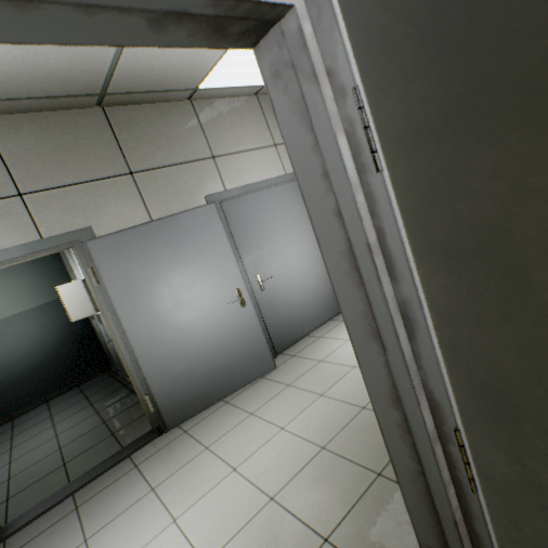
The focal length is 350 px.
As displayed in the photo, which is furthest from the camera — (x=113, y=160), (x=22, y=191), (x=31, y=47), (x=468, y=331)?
(x=113, y=160)

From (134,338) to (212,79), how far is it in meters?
2.82

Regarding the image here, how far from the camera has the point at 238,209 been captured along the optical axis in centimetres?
431

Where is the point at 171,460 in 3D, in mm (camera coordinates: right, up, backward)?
(-892, -1632, -3090)

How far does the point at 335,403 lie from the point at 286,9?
9.59 feet

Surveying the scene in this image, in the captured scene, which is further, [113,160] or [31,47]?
[113,160]

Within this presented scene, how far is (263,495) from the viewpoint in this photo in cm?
232

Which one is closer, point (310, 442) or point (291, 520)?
point (291, 520)

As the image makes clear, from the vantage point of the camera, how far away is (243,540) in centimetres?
205

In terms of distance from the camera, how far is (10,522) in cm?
302

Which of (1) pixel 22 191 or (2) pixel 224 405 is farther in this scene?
(2) pixel 224 405

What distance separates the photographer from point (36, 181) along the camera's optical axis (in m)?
3.14

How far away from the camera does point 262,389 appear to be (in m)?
3.77

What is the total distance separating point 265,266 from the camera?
4488mm

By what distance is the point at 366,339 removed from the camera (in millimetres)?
913

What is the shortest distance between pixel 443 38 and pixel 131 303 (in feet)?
11.1

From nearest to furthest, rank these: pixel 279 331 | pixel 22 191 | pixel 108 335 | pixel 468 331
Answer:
pixel 468 331, pixel 22 191, pixel 279 331, pixel 108 335

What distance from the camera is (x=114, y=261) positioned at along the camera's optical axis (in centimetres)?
335

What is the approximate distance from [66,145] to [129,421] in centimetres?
310

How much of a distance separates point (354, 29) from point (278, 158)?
4274 millimetres

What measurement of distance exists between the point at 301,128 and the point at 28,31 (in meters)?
0.53

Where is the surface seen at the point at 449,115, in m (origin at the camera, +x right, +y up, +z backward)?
(0.29, 0.26, -0.56)

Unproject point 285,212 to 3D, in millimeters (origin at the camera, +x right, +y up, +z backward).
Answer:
(162, 846, -4738)
